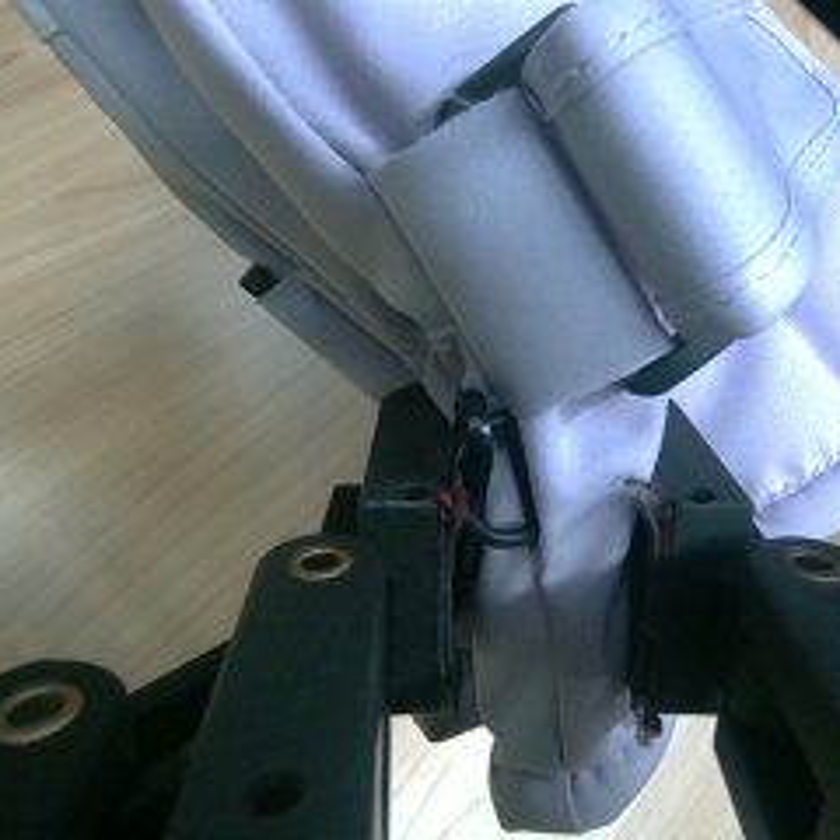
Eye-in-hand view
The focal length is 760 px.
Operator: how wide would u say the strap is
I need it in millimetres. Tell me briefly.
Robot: It's about 17 millimetres across.
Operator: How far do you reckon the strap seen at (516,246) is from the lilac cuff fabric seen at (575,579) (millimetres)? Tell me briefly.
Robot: About 37 millimetres, straight-line.
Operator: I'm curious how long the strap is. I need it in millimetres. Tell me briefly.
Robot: I make the strap about 30 millimetres.
